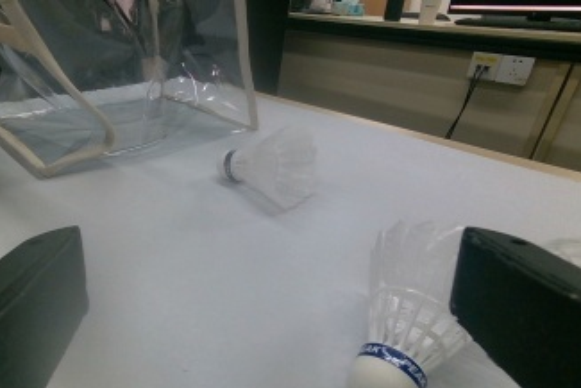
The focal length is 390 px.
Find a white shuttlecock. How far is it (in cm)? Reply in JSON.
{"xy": [272, 165], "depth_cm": 28.7}
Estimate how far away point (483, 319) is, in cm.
8.2
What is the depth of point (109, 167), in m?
0.350
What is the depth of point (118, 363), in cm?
16.7
